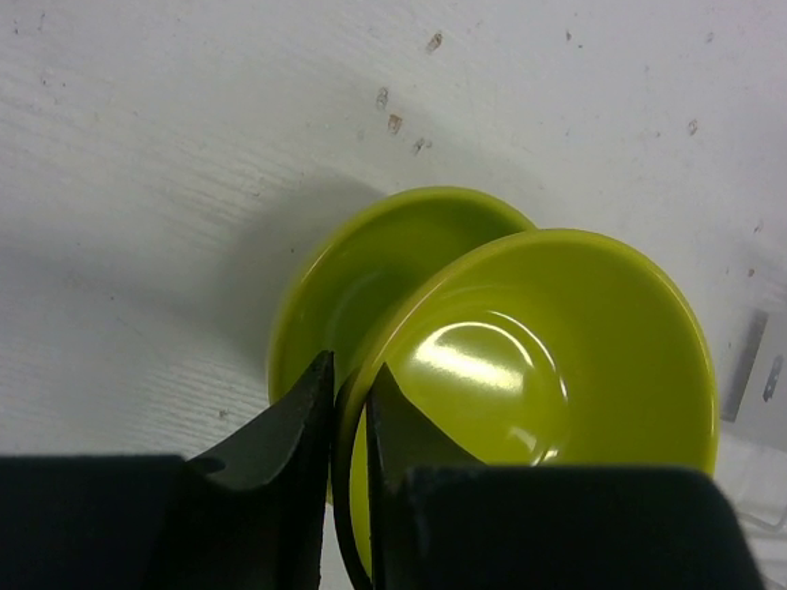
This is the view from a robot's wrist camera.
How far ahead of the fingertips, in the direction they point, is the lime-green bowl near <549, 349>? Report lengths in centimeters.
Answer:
2.8cm
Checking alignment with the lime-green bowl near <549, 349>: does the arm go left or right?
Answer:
right
